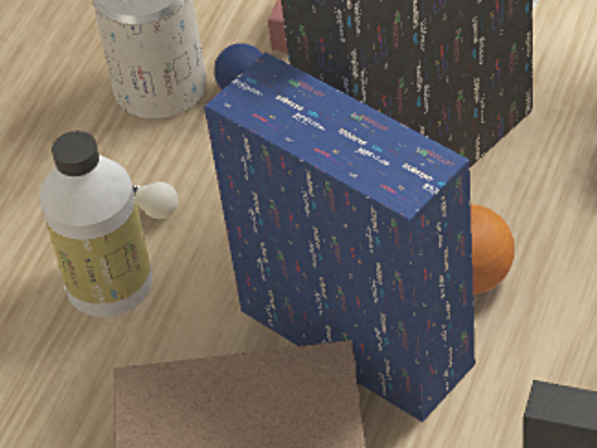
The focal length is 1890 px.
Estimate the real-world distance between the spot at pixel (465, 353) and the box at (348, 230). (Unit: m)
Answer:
~0.16m
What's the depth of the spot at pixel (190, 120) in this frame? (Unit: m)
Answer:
It's roughly 1.48m from the lens.
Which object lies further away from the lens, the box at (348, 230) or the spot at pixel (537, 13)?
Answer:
The spot at pixel (537, 13) is further.
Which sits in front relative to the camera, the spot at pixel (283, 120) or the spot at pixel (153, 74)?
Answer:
The spot at pixel (283, 120) is nearer the lens.
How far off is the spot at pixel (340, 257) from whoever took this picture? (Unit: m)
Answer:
Around 1.20m.
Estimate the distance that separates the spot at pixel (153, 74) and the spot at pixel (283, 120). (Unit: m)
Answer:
That's roughly 0.29m.
